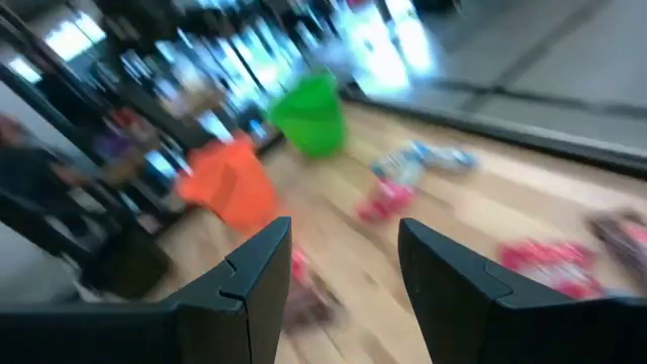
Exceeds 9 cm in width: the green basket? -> Yep
